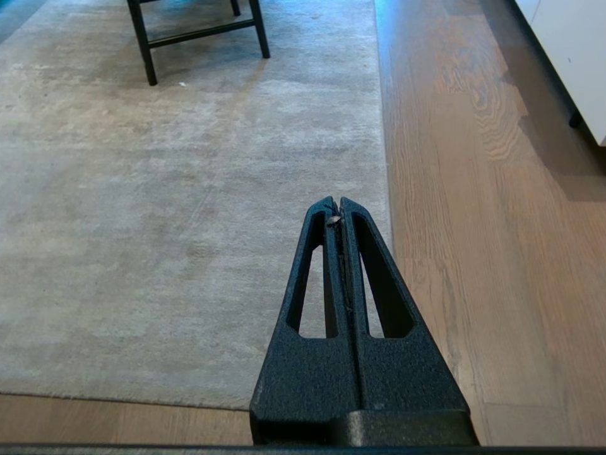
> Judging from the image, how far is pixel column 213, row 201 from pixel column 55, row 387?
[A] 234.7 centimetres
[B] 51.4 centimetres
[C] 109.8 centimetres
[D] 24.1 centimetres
B
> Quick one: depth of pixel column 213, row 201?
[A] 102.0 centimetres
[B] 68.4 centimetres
A
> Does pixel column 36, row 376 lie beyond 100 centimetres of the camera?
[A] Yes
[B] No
B
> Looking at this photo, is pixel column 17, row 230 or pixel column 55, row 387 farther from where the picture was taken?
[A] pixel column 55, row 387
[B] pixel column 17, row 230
B
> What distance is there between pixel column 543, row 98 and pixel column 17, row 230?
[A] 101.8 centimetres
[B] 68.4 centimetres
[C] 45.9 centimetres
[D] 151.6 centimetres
D
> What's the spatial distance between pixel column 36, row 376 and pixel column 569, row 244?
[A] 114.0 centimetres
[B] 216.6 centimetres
A
